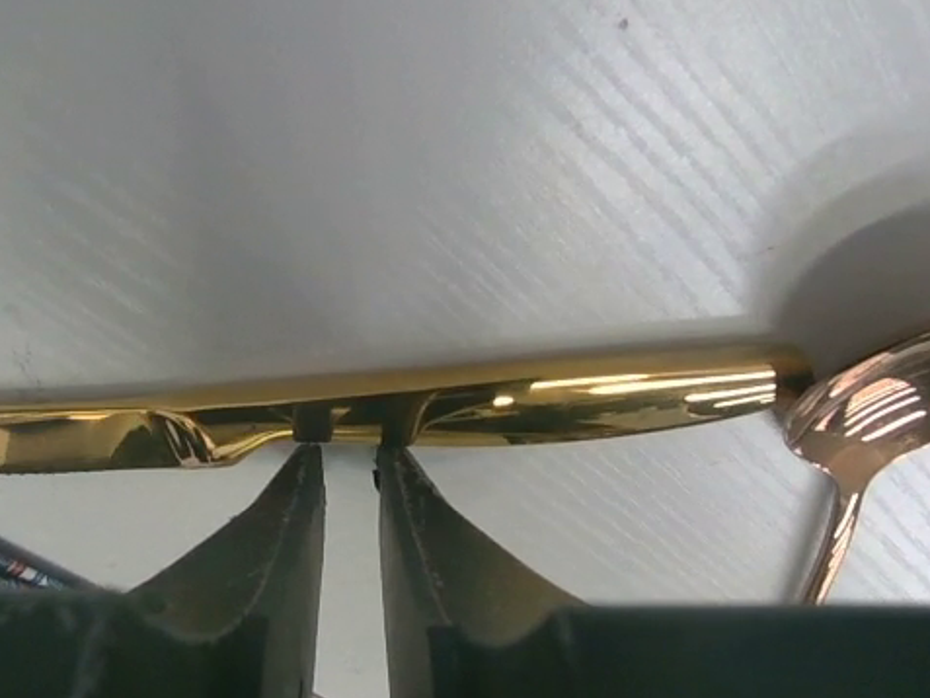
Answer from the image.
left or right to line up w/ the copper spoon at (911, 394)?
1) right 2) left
1
